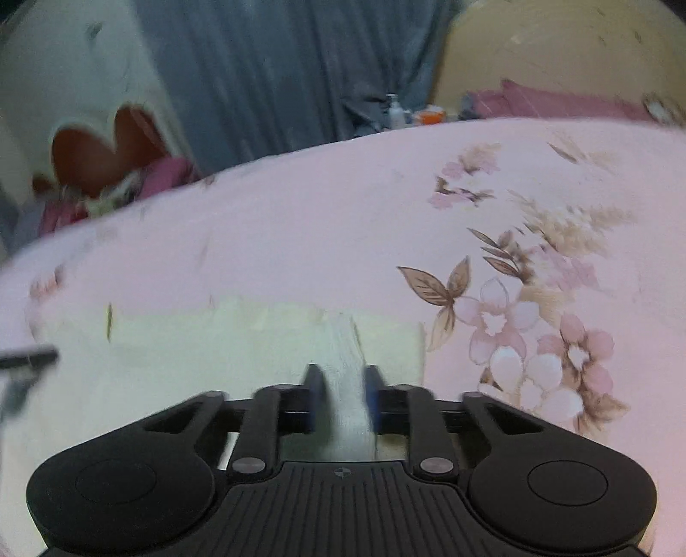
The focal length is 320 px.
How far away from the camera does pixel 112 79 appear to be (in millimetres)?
1003

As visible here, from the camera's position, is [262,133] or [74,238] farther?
[262,133]

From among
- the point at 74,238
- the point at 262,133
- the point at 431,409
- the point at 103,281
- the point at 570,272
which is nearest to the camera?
the point at 431,409

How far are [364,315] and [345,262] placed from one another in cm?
5.0

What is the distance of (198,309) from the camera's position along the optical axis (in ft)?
0.749

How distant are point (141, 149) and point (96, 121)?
37.9 centimetres

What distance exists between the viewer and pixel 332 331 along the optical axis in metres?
0.164

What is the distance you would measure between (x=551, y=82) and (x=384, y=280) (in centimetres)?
148.6

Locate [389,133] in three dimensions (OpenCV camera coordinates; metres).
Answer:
(0.053, -0.189, 0.333)

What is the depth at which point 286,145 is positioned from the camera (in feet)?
4.315

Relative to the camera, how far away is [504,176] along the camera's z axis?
245 millimetres

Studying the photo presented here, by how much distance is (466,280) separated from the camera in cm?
19.1

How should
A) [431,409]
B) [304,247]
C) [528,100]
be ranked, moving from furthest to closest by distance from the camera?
[528,100], [304,247], [431,409]

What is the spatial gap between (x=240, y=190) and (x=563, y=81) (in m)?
1.501

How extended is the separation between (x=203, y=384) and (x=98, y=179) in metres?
1.947

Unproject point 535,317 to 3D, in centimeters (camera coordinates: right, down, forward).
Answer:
(11.1, 1.2, 16.1)

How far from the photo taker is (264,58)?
3.297ft

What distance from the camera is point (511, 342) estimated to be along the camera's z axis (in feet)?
0.515

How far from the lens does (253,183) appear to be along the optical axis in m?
0.336

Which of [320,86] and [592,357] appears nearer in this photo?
[592,357]

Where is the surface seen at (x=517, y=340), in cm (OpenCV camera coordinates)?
(9.6, 2.4, 15.6)

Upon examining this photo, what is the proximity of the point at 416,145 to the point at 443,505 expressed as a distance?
331mm

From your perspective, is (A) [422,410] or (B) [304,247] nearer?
(A) [422,410]
